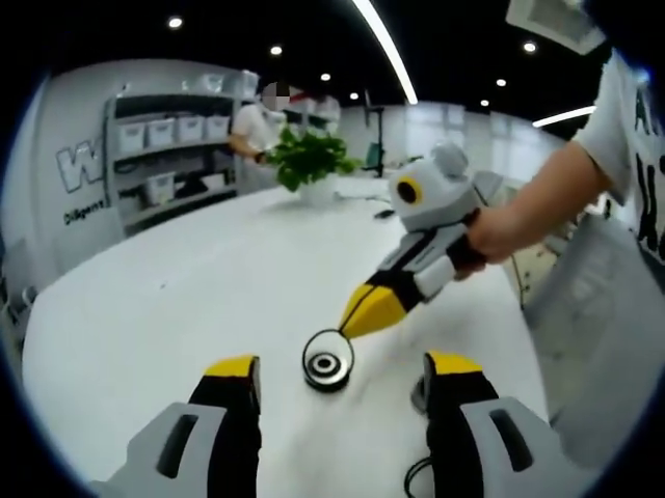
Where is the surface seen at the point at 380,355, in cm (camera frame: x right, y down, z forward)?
(4.4, 10.5, 21.2)

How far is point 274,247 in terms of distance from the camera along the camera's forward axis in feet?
1.546

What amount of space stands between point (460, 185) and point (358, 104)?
568.6 centimetres

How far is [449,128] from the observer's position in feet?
13.264

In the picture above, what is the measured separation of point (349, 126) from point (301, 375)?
5699mm

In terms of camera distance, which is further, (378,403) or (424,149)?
(424,149)

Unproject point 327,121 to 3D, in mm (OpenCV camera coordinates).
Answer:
(-237, -2802, 4019)

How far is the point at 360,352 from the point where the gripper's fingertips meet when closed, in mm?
112

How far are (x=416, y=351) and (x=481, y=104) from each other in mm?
5781

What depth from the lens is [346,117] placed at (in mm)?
4758

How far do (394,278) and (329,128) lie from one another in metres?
4.799

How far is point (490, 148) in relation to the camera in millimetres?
3733

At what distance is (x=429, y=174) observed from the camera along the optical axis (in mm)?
171

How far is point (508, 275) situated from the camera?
342 mm

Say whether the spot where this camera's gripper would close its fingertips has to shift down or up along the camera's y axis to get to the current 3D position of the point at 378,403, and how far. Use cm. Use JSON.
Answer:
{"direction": "down", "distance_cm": 7.1}

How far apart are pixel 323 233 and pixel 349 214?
0.205 metres

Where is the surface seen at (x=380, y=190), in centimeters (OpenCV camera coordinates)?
(23.4, -36.7, 118.9)

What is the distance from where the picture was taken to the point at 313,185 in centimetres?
78.7

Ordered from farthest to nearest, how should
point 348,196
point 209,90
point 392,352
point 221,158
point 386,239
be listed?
point 221,158
point 209,90
point 348,196
point 386,239
point 392,352

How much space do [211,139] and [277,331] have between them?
2287 mm

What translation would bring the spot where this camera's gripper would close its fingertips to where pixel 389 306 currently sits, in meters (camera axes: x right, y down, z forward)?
(0.032, -0.022, 0.038)

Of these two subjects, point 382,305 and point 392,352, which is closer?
point 382,305

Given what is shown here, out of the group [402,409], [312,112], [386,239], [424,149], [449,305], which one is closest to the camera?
[402,409]

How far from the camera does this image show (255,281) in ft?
1.127

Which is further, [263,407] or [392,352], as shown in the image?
[392,352]

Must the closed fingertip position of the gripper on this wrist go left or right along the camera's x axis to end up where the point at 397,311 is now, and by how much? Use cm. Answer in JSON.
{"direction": "right", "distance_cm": 3.9}

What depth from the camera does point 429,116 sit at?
4.155m
